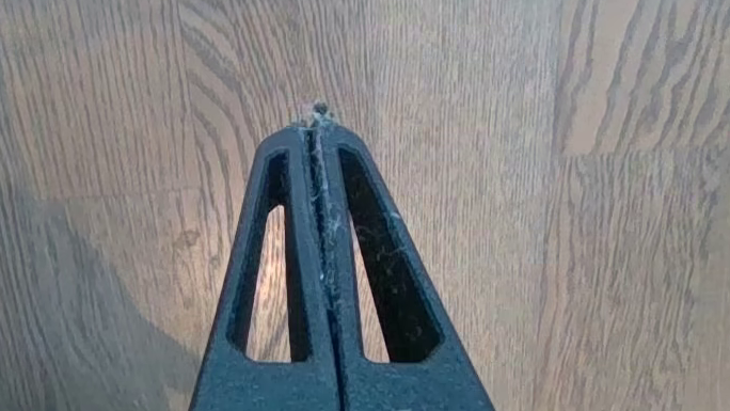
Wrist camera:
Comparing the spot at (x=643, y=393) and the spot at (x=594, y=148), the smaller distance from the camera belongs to the spot at (x=594, y=148).
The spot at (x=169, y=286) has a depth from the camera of 500mm.
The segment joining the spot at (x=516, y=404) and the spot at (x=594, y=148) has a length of 214mm.
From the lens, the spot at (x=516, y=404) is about 577mm away.
